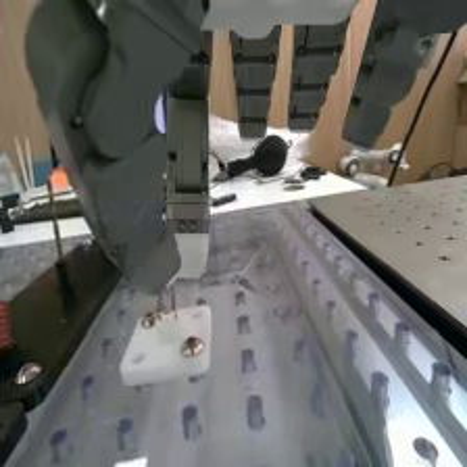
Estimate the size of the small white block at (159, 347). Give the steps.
Real span ≈ 4.0 cm
Endpoints: (123, 355), (209, 338)
Apparent span = √((209 − 123)² + (355 − 338)²) = 88 px
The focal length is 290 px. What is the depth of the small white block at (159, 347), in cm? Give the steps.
Depth = focal length × real span / apparent span = 290 × 4.0 / 88 = 13.2 cm
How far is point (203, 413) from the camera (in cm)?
11.0
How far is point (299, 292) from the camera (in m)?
0.176
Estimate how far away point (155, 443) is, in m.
0.102
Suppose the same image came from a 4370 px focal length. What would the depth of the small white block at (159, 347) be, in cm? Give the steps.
Depth = focal length × real span / apparent span = 4370 × 4.0 / 88 = 198.6 cm
